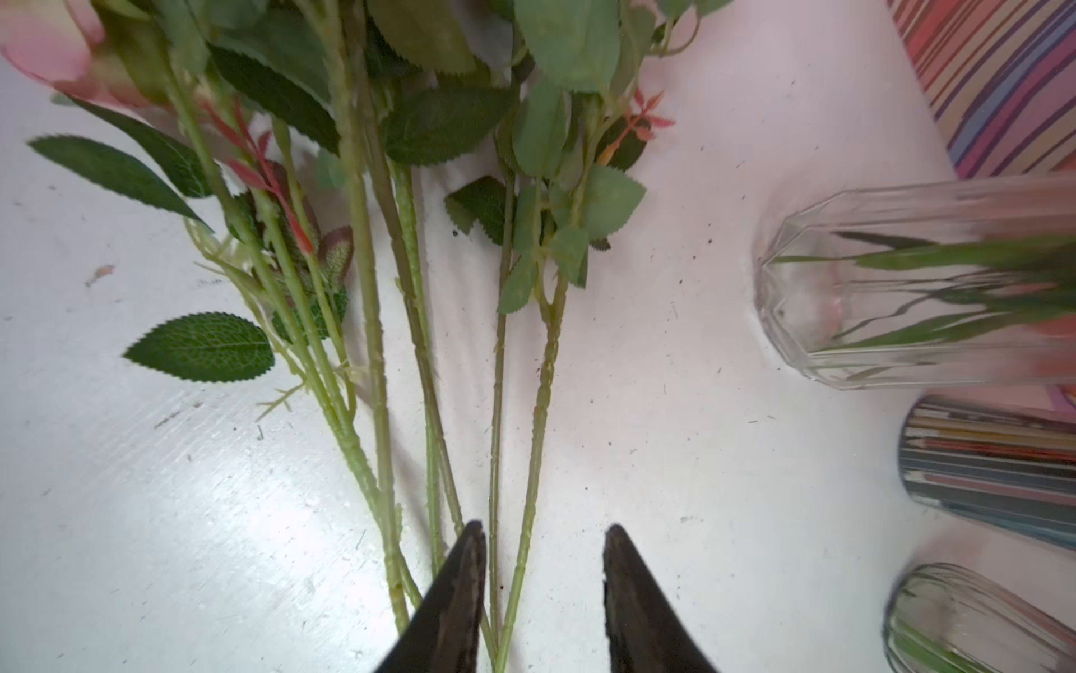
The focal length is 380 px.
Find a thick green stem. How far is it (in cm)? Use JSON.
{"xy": [562, 281], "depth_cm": 15.2}
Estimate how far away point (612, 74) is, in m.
0.127
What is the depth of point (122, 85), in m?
0.126
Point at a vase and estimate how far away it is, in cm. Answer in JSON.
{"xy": [917, 286], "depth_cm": 17.8}
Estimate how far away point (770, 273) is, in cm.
23.4
